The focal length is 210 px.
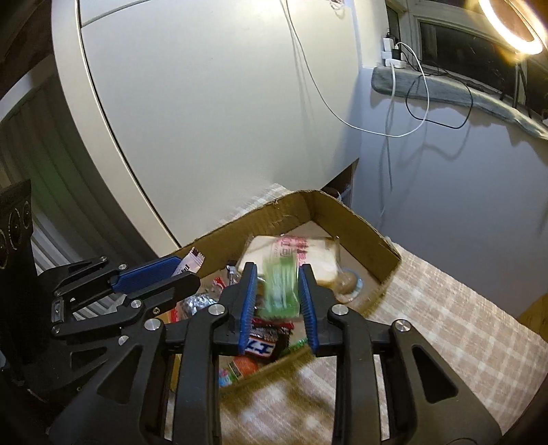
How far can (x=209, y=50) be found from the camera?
0.739ft

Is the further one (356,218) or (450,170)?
(450,170)

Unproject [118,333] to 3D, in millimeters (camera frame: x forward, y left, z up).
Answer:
(75, 83, -62)

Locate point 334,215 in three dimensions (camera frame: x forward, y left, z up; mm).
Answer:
(271, -78, 1)

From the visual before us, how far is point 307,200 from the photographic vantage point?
0.298 metres

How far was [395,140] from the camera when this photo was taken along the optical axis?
540 mm

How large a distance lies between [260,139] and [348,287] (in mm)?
290

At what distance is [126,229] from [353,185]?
759mm

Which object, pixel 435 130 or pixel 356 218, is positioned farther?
pixel 435 130

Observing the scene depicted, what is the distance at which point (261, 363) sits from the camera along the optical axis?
17.7 centimetres

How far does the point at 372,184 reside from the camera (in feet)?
2.312

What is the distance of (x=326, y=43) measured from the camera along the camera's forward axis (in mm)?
353

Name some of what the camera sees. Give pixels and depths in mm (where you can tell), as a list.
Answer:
- blue-and-white candy bar (262, 346): 176 mm
- checked cloth (445, 308): 177 mm
- pink packet (190, 262): 144 mm
- blurred green packet (279, 288): 115 mm
- wrapped bread loaf (295, 253)

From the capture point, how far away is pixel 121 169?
21.9 centimetres

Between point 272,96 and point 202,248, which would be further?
point 272,96

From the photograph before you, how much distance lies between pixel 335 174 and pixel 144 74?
21.71 inches

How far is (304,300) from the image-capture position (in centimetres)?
9.3

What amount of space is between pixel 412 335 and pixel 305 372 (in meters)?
0.166
